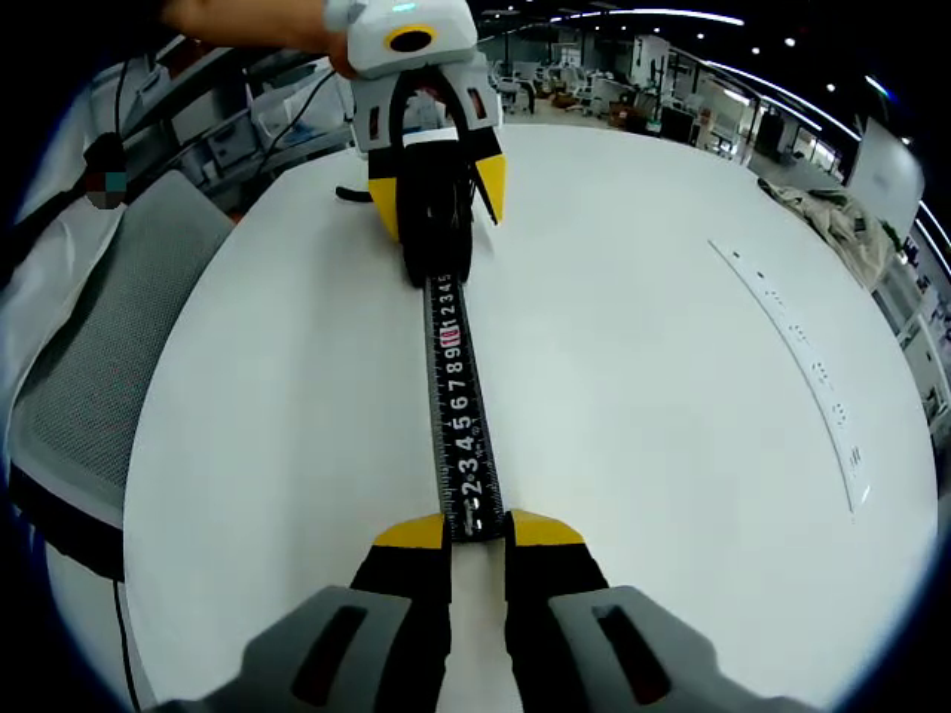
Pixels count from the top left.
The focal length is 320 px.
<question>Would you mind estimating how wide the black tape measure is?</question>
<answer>~2.3 cm</answer>
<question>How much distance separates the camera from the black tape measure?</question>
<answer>~11.8 cm</answer>
